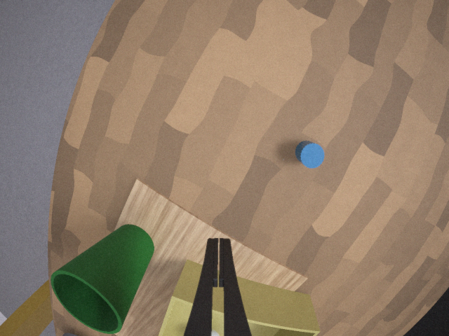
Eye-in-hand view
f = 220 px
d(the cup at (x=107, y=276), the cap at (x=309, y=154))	17.3 centimetres.
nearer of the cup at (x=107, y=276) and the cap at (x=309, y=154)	The cup.
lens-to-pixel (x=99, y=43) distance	17.3 centimetres.
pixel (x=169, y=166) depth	19.5 centimetres.
